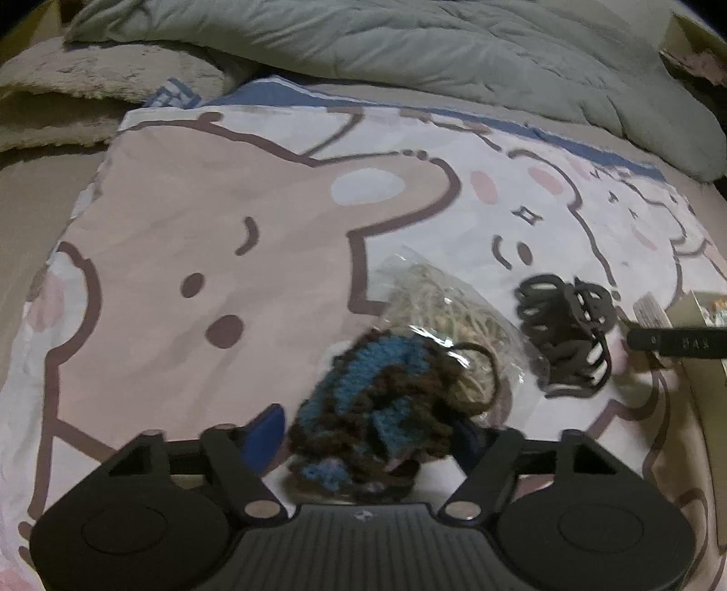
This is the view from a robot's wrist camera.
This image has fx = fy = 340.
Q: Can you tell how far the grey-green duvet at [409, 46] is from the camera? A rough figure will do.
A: Roughly 39 cm from the viewpoint.
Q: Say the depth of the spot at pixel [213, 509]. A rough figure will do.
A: Its depth is about 6 cm.
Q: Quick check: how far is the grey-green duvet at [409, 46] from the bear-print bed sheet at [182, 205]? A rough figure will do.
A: The distance is about 44 cm.
